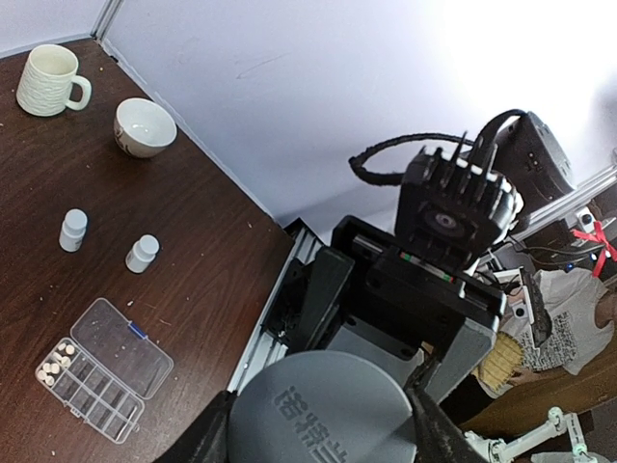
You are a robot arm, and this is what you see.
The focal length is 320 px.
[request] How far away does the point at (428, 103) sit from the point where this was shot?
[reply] Roughly 56.0cm
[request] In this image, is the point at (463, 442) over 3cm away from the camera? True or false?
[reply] True
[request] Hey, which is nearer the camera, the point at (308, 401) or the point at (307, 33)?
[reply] The point at (308, 401)
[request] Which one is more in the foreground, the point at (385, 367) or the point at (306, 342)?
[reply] The point at (306, 342)
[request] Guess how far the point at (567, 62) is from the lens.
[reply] Roughly 43.2cm
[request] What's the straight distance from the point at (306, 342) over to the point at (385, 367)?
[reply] Roughly 6.4cm
